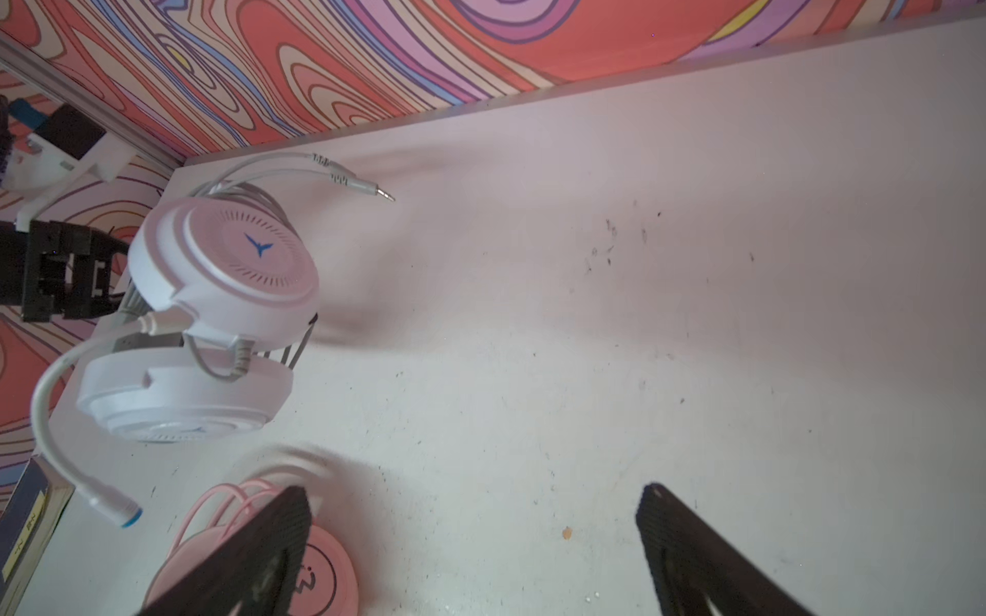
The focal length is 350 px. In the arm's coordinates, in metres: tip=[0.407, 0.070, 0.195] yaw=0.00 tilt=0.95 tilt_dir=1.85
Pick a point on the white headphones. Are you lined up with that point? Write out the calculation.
White headphones: at (224, 274)
Going straight down, the gripper lands at: (560, 484)
Offset right in the picture ≈ -0.140 m
Offset up in the picture ≈ 0.097 m
Picture right, in the arm's axes = (cos(yaw), sin(yaw)) = (cos(0.00), sin(0.00)) = (1.000, 0.000)
Picture up, in the arm's axes = (-sin(yaw), cos(yaw)) = (0.000, 1.000)
Move = offset right × picture right + offset up × picture up = -0.140 × (1.000, 0.000) + 0.097 × (0.000, 1.000) = (-0.140, 0.097) m
Goal = tip + move = (0.407, 0.070) + (-0.140, 0.097) = (0.267, 0.167) m
Length of the move = √((-0.140)² + 0.097²) = 0.170 m
Lined up (within 0.02 m)? 0.170 ≥ 0.02, so no
